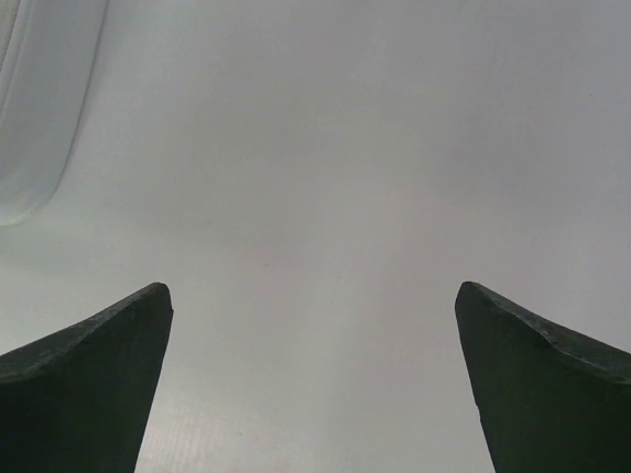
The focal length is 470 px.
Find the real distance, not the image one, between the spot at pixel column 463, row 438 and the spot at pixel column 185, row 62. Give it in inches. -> 13 inches
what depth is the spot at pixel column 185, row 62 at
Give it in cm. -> 32 centimetres
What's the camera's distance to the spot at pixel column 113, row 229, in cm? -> 32 centimetres
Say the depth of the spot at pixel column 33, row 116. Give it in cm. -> 25 centimetres
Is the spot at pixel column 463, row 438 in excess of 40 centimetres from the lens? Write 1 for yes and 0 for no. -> 0
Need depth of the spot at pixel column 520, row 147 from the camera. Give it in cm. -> 34 centimetres
